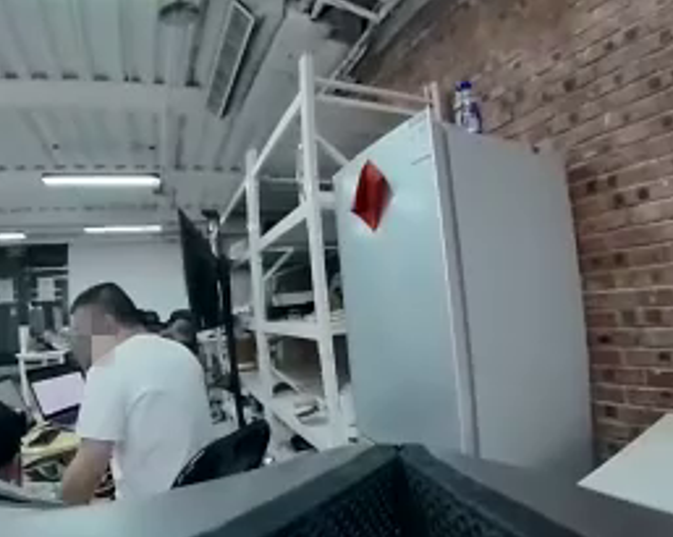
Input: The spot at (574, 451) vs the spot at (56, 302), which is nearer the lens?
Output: The spot at (574, 451), it seems.
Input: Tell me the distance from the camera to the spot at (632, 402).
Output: The camera is 91.5cm from the spot at (632, 402).
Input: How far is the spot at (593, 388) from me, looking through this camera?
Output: Close to 103.8cm.
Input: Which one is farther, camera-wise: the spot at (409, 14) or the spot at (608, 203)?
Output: The spot at (409, 14) is further away.
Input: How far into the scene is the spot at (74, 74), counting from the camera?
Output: About 253.0cm.
